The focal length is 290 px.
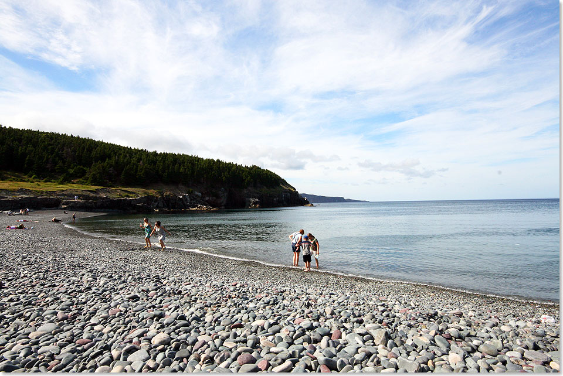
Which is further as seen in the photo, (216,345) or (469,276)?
(469,276)

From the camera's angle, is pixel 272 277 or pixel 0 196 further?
pixel 0 196

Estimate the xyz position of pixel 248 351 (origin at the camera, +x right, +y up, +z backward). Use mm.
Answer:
(-665, -3337, -6016)

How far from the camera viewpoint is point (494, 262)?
72.1ft

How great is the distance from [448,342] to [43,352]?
339 inches

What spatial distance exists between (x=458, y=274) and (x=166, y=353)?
18.6m

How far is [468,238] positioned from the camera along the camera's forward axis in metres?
36.1

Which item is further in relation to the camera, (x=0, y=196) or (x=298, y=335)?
(x=0, y=196)

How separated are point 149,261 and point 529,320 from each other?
66.5 ft

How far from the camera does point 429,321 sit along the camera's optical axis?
839 centimetres

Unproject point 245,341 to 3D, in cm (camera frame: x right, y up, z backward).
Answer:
(-80, -341, -654)

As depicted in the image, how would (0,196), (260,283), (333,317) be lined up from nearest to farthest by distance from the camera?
1. (333,317)
2. (260,283)
3. (0,196)

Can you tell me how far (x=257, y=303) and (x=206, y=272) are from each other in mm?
8704

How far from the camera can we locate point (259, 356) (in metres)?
5.84

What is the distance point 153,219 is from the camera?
79.9m

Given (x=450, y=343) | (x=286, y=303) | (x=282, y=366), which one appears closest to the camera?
(x=282, y=366)

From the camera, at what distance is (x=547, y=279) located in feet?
56.5

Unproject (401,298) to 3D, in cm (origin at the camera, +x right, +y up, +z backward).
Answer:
(502, -465, -1232)

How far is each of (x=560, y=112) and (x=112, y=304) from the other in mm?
11303

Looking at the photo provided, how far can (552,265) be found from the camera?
20.9 metres

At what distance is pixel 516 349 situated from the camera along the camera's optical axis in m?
6.51

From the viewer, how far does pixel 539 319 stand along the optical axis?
9.95m

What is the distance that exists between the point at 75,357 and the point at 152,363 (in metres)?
1.60
